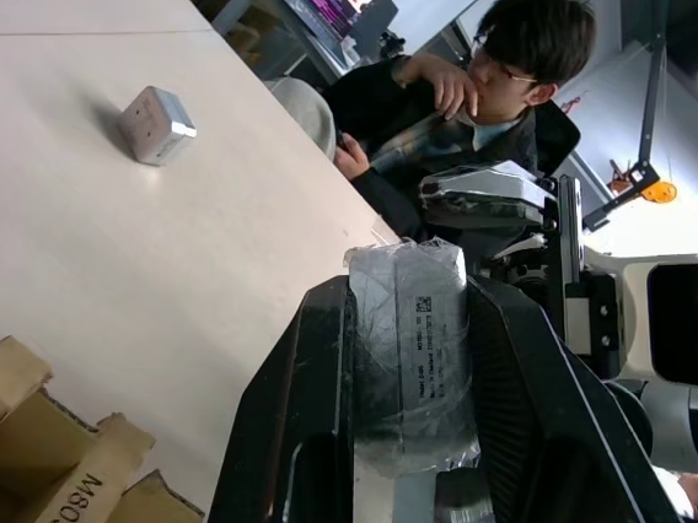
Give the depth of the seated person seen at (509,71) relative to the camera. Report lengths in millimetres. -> 933 millimetres
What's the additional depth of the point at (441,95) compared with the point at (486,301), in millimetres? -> 832 millimetres
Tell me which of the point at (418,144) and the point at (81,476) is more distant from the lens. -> the point at (418,144)
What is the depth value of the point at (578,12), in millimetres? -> 881 millimetres
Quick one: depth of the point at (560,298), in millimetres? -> 162 millimetres
